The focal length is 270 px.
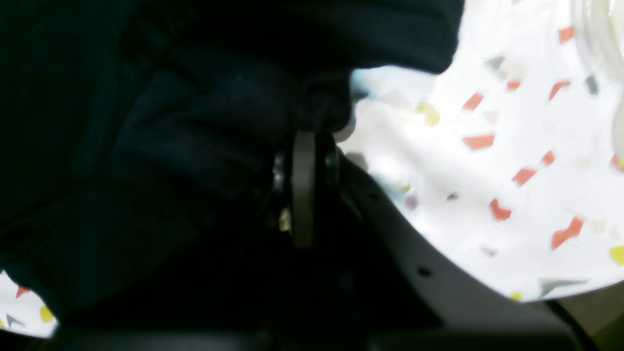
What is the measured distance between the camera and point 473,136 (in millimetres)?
121

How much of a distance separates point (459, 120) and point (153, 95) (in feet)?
0.441

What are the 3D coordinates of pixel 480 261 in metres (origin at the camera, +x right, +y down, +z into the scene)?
(0.085, 0.043, 0.133)

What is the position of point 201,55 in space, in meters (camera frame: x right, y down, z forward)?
(-0.045, -0.048, 0.107)

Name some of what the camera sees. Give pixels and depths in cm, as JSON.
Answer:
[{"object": "table", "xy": [512, 171], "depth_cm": 12.3}, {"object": "t-shirt", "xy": [170, 122], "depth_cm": 11.4}]

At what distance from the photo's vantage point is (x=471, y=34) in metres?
0.113

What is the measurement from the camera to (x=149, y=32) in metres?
0.107

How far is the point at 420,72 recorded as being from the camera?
0.386ft

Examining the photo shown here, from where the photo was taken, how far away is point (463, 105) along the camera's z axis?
0.119 metres

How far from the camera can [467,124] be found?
12.1cm

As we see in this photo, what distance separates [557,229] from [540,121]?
0.054 m

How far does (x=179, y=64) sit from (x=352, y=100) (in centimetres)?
7.5

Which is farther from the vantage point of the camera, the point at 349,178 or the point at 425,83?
the point at 425,83

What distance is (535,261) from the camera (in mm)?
131

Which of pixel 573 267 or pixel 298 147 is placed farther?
pixel 573 267

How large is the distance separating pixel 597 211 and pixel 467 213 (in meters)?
0.060

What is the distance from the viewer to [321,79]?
10.7 centimetres
